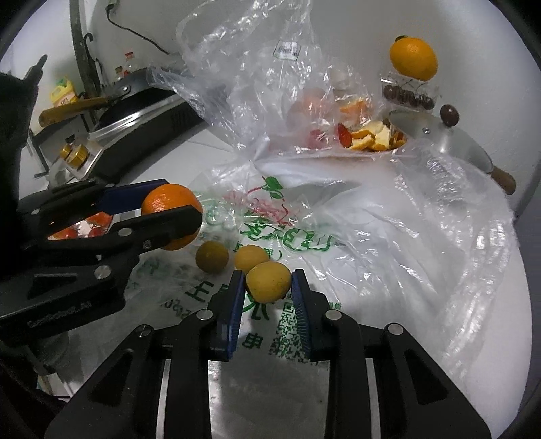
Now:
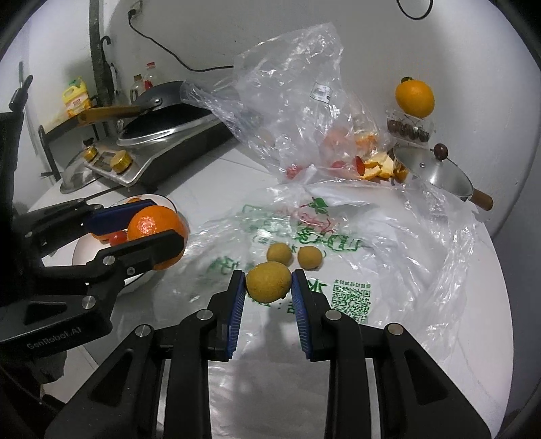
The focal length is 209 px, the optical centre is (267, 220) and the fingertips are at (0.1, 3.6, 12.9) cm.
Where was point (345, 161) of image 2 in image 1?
[322, 130]
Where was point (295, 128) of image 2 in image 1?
[254, 95]
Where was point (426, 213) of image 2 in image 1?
[433, 196]
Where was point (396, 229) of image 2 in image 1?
[384, 221]
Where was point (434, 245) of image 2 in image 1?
[446, 247]
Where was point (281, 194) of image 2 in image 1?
[223, 175]
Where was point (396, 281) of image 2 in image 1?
[383, 299]
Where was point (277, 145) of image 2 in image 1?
[235, 117]
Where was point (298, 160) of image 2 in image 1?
[261, 132]
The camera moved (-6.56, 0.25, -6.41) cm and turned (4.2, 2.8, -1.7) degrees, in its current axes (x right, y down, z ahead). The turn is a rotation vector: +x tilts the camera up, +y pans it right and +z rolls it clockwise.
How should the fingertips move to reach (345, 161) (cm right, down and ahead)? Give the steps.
Same point in image 1: (322, 130)
Lens distortion: small
Without the rotation = (322, 130) rotated by (-4.2, -2.8, 1.7) degrees = (312, 150)
Shift in x = 312 - 345 = -33 px
Pixels from centre = 312 - 267 = 45 px
Depth = (focal length * move right - pixels from centre * move ahead) / shift = (209 * (-6.56) - 45 * (-6.41)) / (-33) = (-1371.04 - (-288.45)) / (-33) = -1082.59 / (-33) = 32.8 cm
Right of the camera: about 13.3 cm
Down from the camera: about -10.0 cm
From the fingertips = (right, down, depth) - fingertips = (13.3, -10.0, 32.8) - (0.1, 3.6, 12.9) = (13.2, -13.6, 19.9) cm
Between the fingers? no
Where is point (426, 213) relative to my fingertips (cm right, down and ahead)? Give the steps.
Same point in image 1: (433, 196)
Lens distortion: too large to triangulate
Depth by eye: about 16.9 cm
Right of the camera: about 16.5 cm
Down from the camera: about -0.7 cm
From the fingertips = (right, down, depth) - fingertips = (16.5, -0.7, 16.9) - (0.1, 3.6, 12.9) = (16.4, -4.3, 4.0) cm
Between the fingers? no
